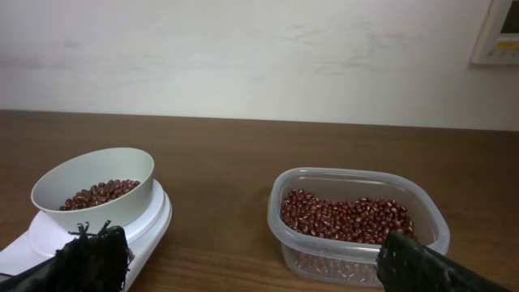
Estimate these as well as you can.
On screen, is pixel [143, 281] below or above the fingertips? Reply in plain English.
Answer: In the image, pixel [143, 281] is below the fingertips.
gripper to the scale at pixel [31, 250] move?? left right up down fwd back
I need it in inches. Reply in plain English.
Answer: 9.5in to the left, 5.7in down and 5.2in forward in the gripper frame.
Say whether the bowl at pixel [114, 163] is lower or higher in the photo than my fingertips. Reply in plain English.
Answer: The bowl at pixel [114, 163] is higher in the photo.
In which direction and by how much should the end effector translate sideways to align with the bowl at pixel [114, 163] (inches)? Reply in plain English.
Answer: Probably 7.4in to the left.
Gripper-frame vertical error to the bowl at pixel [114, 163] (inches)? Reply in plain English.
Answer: The up/down move of the end effector in its own frame that lines it up with the bowl at pixel [114, 163] is 3.6in down.
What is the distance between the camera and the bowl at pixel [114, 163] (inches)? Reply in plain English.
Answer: I'd estimate 13.4in.
